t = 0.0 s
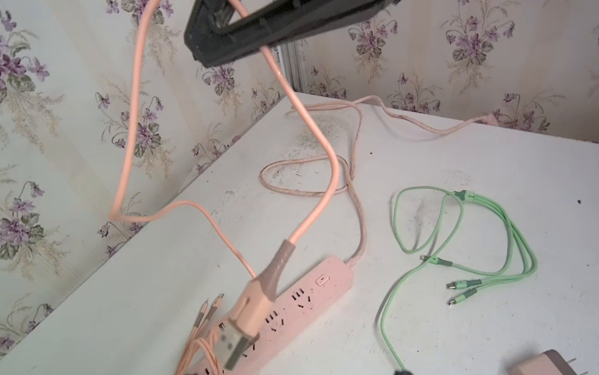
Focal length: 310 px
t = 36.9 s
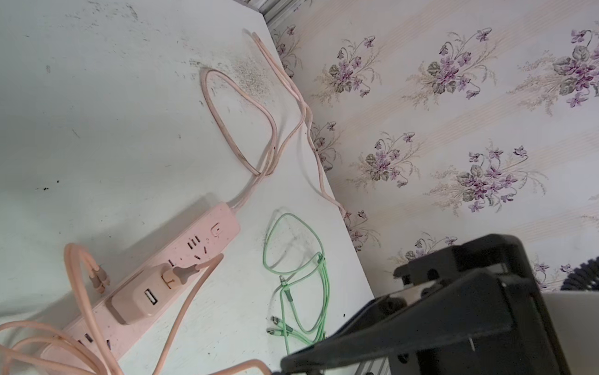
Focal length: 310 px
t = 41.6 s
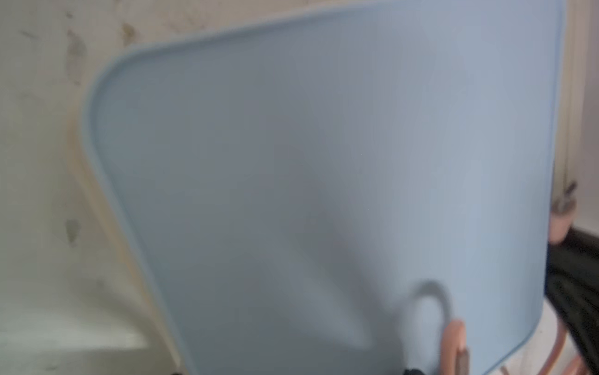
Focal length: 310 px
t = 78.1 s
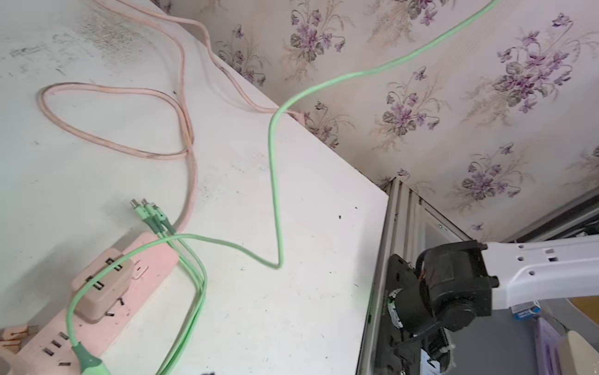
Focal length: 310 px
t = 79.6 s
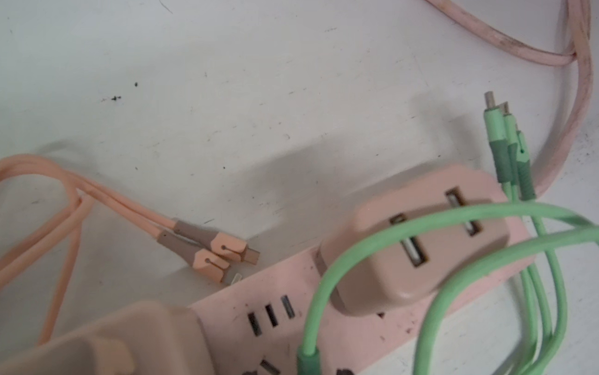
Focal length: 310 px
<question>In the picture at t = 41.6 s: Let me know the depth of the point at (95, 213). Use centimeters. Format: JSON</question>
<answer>{"result_cm": 7.9}</answer>
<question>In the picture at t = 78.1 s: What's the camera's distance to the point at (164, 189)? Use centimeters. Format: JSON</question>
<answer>{"result_cm": 38.5}</answer>
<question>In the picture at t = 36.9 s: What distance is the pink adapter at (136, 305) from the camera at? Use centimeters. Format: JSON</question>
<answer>{"result_cm": 22.9}</answer>
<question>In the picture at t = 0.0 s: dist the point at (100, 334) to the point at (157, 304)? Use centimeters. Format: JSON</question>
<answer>{"result_cm": 8.1}</answer>
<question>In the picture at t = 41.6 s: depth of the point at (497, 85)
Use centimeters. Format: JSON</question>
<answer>{"result_cm": 9.6}</answer>
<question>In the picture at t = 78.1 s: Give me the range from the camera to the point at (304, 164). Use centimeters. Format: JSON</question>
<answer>{"result_cm": 56.1}</answer>
